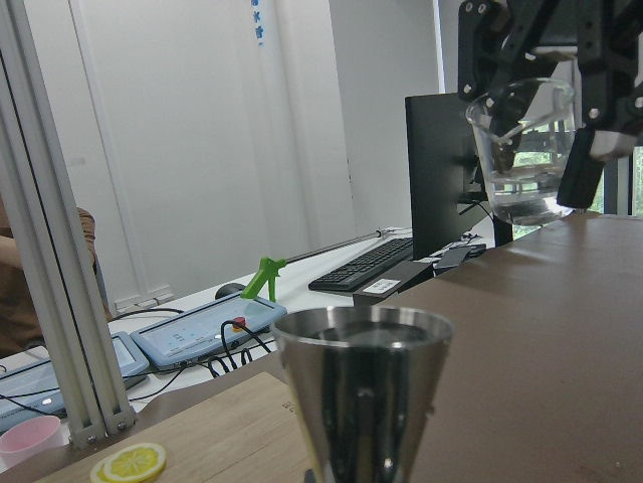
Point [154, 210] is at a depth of 250cm.
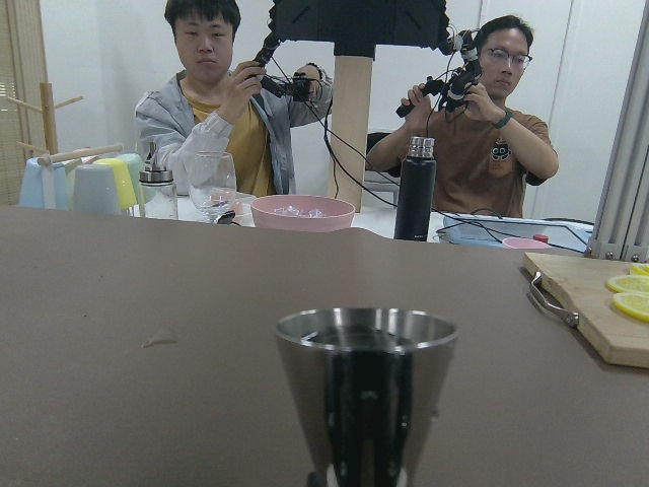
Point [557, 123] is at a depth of 241cm.
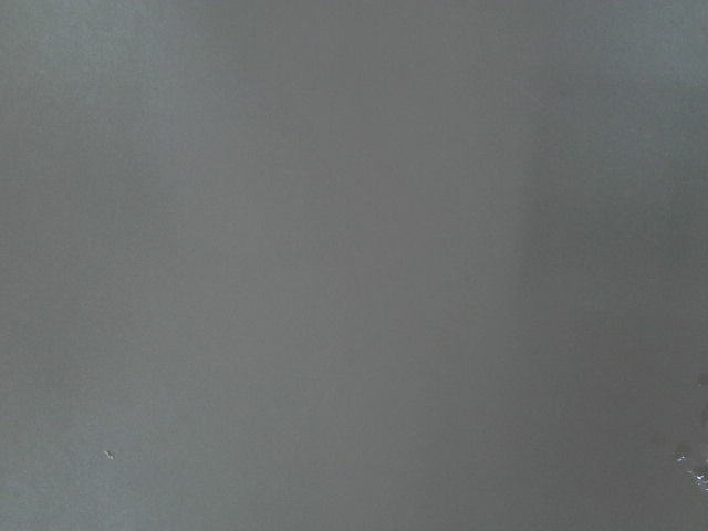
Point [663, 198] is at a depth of 36cm.
